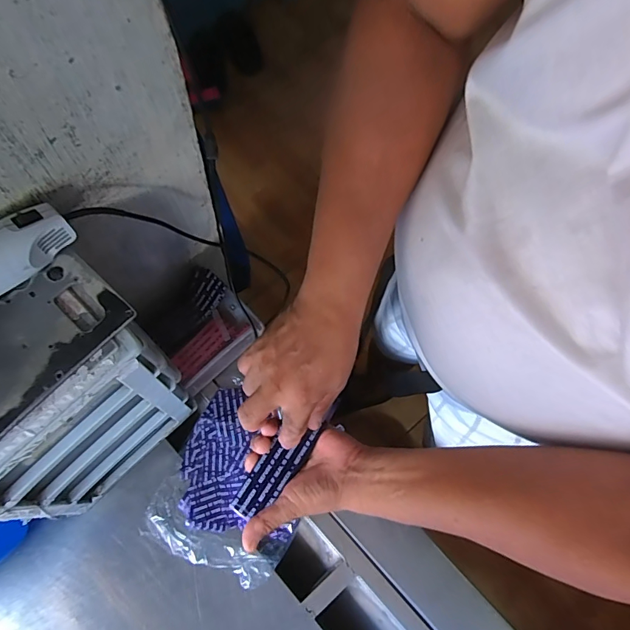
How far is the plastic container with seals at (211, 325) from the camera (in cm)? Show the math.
Edge pixels: (179, 385), (255, 315)
Real span ≈ 14.8 cm
Apparent span = √((255 - 179)² + (385 - 315)²) = 103 px
Focal length ≈ 420 px
Depth = focal length × real span / apparent span = 420 × 14.8 / 103 = 60.3 cm
